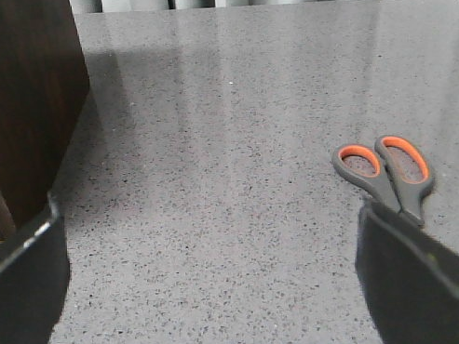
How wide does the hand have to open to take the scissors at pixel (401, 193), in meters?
0.077m
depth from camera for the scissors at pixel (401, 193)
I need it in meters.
It's roughly 0.362m from the lens.
